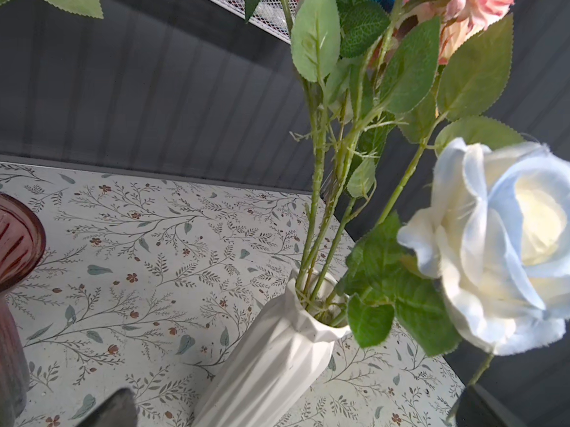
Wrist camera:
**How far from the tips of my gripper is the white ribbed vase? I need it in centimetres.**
21.0 centimetres

